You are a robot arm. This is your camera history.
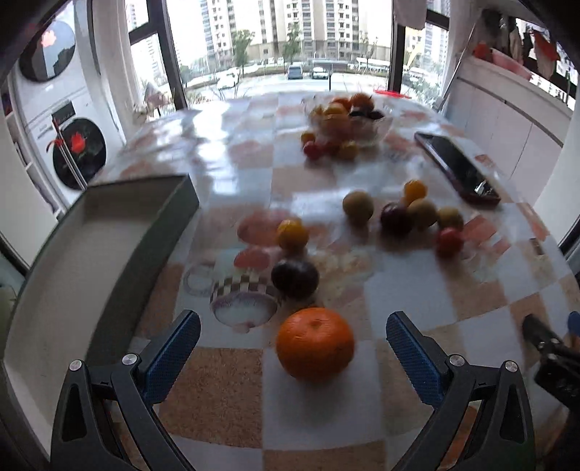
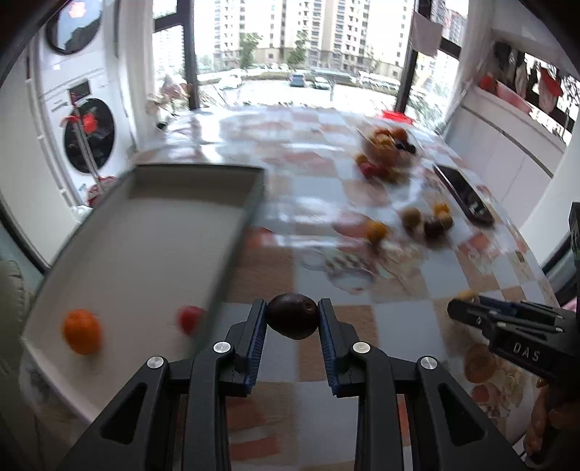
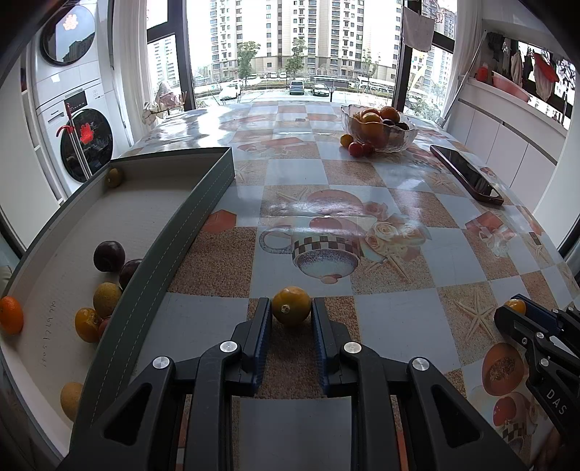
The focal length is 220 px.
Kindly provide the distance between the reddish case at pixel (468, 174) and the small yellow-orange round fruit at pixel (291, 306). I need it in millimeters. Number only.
345

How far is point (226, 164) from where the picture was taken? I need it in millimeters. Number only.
200

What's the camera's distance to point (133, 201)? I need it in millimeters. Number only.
206

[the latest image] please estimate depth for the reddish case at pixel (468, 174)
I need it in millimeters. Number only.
258

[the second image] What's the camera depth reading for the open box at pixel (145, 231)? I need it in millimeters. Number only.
215

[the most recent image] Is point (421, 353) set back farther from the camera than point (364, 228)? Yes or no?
No.

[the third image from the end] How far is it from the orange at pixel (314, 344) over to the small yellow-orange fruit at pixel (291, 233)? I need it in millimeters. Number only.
81

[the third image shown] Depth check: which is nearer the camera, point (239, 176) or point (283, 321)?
point (283, 321)

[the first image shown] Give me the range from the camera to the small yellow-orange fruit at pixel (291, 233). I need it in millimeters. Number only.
152

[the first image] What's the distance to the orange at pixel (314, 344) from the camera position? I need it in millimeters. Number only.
89

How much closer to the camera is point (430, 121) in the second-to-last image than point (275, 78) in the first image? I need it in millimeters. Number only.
883

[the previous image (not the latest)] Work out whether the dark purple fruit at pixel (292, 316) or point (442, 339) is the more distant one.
point (442, 339)

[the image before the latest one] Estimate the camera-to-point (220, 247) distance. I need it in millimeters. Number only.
208

